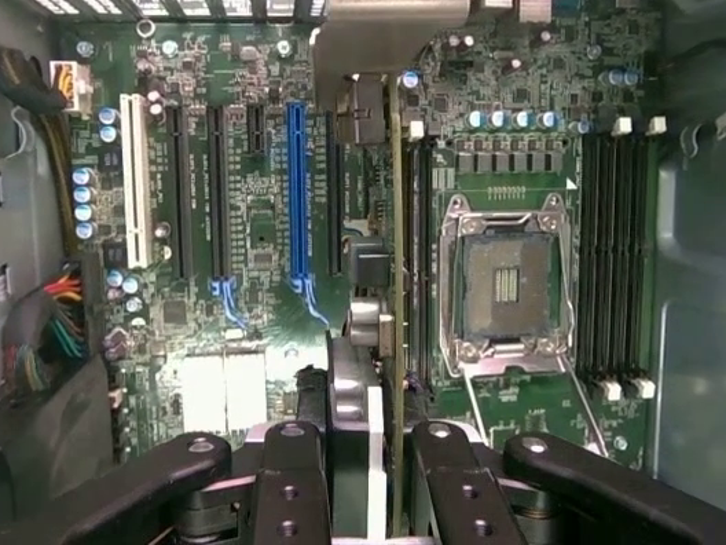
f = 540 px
Operator: Where should a robot be, right or left of the CPU socket, to push it away from the side edge of the picture it's nearest?
A: right
B: left
Robot: A
Operator: To blur out the part of the motherboard at (248, 242) for privacy, which half of the image can stay sharp, right or left?
A: left
B: right
Robot: B
Operator: If this photo were printed across a two-page spread, which page would the motherboard at (248, 242) be on, left or right?
A: right
B: left
Robot: B
